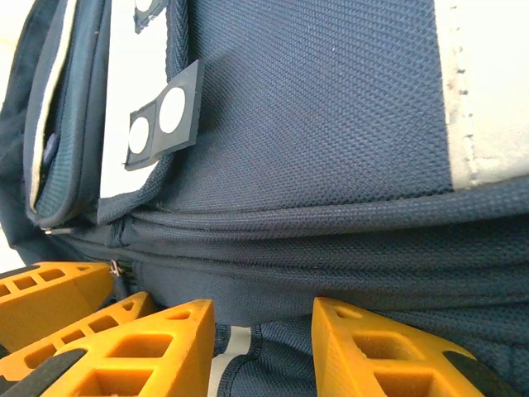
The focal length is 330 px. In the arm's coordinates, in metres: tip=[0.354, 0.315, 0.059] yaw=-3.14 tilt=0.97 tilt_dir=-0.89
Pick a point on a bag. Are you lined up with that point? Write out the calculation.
Bag: pixel (345, 169)
Spot straight below the gripper: (282, 311)
Error right in the image ≈ 0.037 m
Error up in the image ≈ 0.032 m
Image right, in the arm's axes = (cos(yaw), sin(yaw)) = (cos(-3.14), sin(-3.14)) = (-1.000, -0.002)
Image up, in the arm's axes = (-sin(yaw), cos(yaw)) = (0.002, -1.000)
Move = error right * image right + error up * image up = 0.037 * (-1.000, -0.002) + 0.032 * (0.002, -1.000) = (-0.037, -0.032) m
New position = tip + move = (0.354, 0.315) + (-0.037, -0.032) = (0.317, 0.283) m
Distance to move = sqrt((-0.037)^2 + (-0.032)^2) = 0.049 m
Lined up (within 0.02 m)? 0.049 >= 0.02, so no
